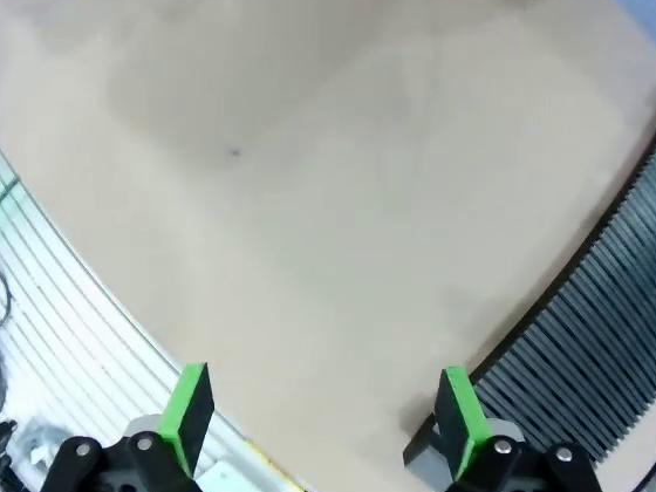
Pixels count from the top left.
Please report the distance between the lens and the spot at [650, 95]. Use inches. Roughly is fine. 13 in
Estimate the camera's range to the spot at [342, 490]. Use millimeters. 366 mm
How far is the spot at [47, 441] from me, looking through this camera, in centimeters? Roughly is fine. 53 cm
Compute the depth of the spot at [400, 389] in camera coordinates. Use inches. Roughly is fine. 14 in
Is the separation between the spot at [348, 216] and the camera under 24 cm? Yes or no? no
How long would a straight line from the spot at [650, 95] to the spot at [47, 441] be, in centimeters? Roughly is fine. 95 cm
